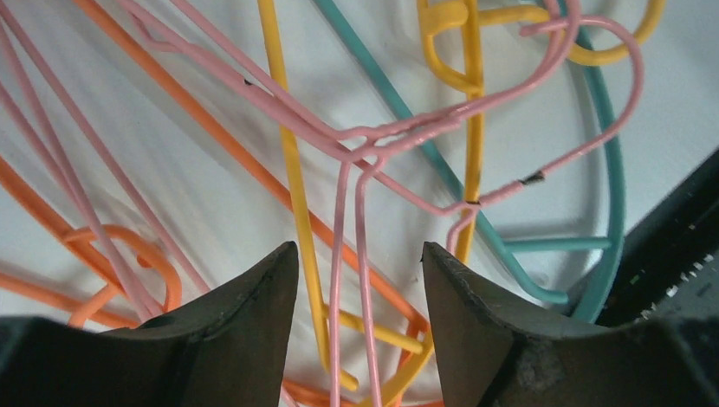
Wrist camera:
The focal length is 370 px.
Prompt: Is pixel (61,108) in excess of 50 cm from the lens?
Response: No.

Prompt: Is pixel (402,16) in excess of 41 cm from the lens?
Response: No.

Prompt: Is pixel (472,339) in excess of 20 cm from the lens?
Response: No.

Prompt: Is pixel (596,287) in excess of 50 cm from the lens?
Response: No.

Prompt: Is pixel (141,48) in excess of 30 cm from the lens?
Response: No.

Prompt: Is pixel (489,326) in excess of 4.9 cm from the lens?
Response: Yes.

